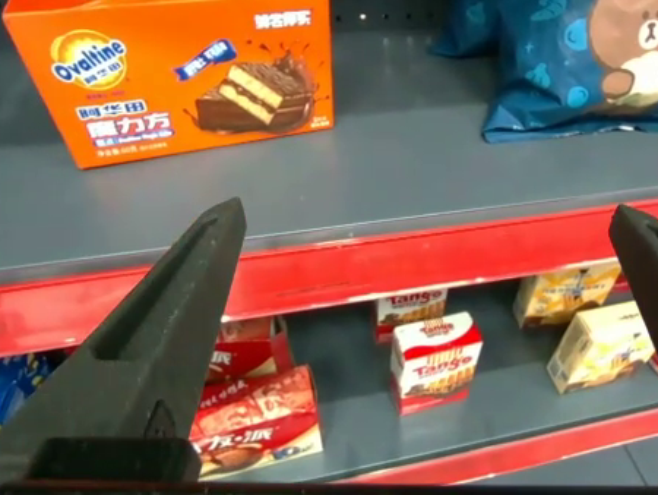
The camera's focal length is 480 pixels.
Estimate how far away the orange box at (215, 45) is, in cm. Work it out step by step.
Actual size ~ 17.9 cm
Opposite edges: (31, 77), (329, 27)
Size in the image = sqrt((329 - 31)**2 + (77 - 27)**2) = 302 px
Depth = focal length * actual size / size in the image = 480 * 17.9 / 302 = 28.5 cm
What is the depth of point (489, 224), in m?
0.30
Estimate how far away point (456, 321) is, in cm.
58.8
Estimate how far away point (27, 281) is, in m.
0.26
